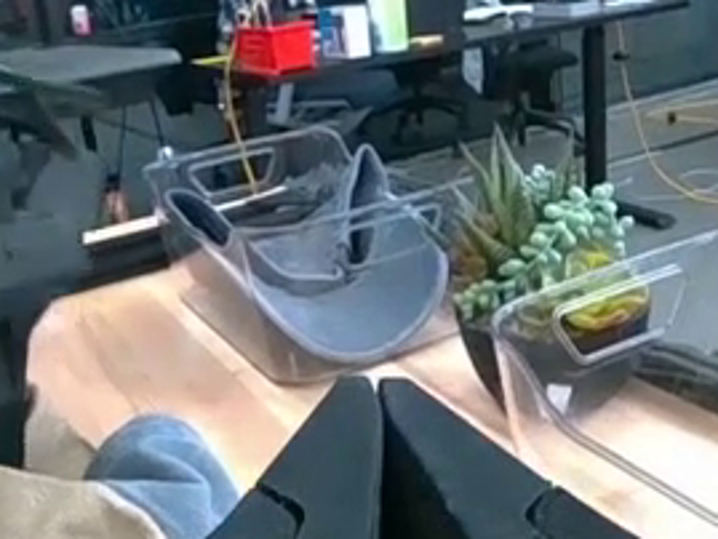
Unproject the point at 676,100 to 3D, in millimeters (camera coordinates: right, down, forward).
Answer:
(1710, -918, 4779)

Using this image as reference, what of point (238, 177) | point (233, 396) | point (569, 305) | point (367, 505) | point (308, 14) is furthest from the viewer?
point (308, 14)

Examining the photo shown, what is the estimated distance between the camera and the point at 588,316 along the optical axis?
1.437 ft

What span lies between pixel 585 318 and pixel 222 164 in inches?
14.50

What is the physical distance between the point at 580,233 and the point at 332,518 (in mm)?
412

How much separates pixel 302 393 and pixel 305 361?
24mm

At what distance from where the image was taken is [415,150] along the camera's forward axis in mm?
3790

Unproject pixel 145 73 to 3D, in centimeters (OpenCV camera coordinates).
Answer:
(-30.2, -27.7, 120.3)

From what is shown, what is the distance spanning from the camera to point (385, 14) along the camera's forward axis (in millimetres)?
2685

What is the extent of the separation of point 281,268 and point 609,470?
263mm

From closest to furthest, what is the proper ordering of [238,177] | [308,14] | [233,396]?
1. [233,396]
2. [238,177]
3. [308,14]

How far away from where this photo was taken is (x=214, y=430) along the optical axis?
0.494 metres

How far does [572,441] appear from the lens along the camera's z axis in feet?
1.468

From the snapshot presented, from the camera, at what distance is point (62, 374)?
0.585 meters

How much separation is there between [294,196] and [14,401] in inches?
16.88

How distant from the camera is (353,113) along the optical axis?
11.676 ft

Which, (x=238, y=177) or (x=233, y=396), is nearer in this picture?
(x=233, y=396)

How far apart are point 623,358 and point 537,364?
4.3 centimetres

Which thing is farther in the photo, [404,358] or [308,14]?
[308,14]

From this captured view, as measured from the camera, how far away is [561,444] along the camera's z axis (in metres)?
0.446

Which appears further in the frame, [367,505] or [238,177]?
[238,177]

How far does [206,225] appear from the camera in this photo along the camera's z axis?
0.614 meters

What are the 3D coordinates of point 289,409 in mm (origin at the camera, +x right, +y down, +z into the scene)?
(-41, 82, 509)
